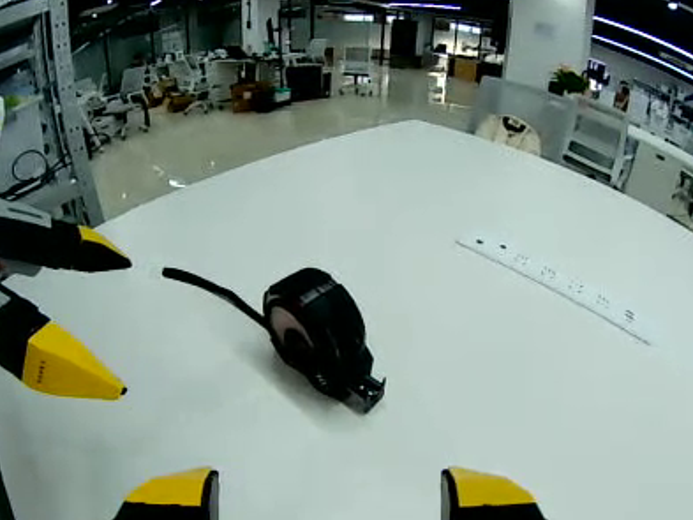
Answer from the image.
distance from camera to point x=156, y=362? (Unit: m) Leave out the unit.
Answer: 0.297
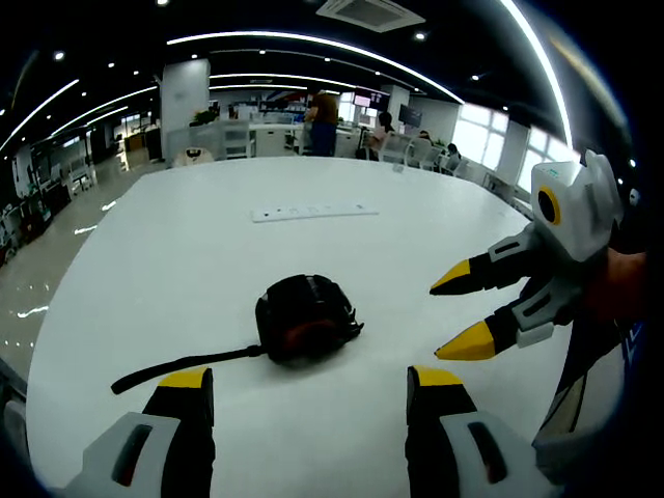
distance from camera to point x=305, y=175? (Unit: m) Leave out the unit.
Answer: 0.691
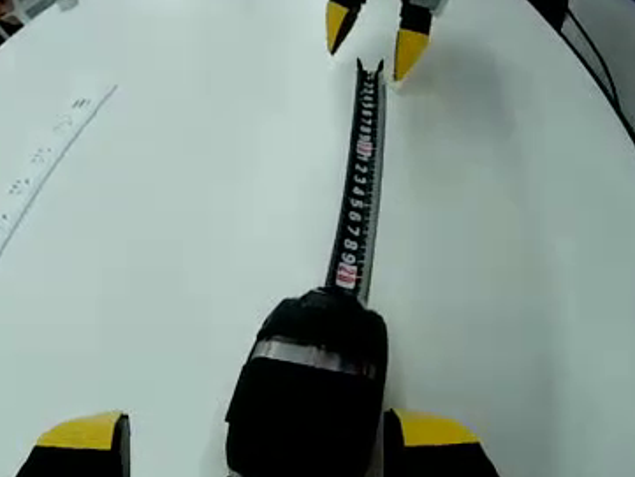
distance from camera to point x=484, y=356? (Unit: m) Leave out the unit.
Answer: 0.178
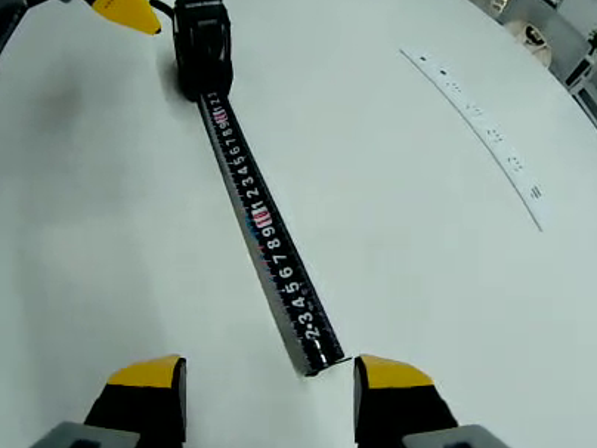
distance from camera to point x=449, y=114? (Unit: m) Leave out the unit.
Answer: 0.314
